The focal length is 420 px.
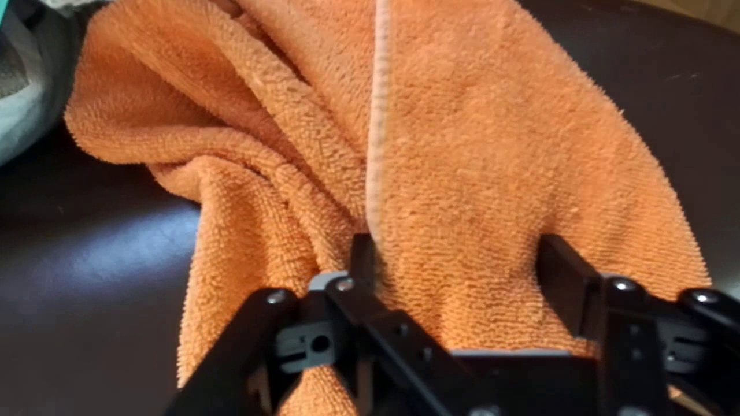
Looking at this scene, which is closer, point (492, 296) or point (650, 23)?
point (492, 296)

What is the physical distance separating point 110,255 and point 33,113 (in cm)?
7.5

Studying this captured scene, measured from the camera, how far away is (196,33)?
0.168 meters

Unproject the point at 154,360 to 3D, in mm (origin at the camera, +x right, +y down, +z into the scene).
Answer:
(-84, 58, 164)

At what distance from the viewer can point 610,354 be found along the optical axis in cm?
8.6

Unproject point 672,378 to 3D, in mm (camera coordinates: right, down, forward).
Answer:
(82, 46, 116)

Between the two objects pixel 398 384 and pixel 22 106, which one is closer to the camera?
pixel 398 384

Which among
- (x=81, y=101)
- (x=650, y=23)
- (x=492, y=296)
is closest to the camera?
(x=492, y=296)

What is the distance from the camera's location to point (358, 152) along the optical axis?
0.164m

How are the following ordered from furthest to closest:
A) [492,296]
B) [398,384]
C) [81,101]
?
[81,101] > [492,296] > [398,384]

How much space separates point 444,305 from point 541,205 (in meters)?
0.055

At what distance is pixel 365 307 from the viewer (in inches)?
4.23

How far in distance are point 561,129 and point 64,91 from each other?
223mm

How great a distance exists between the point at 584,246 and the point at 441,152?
0.067 m

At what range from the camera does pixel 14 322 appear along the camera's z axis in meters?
0.179

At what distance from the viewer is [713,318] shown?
10.5 cm

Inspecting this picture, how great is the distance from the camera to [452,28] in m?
0.181

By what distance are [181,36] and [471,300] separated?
6.02 inches

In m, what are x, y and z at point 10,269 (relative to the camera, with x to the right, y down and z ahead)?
(-0.160, 0.027, 0.188)

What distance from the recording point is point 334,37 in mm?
184

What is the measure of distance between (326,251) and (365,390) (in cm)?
6.2

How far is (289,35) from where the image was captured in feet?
0.614

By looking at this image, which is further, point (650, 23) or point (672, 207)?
point (650, 23)
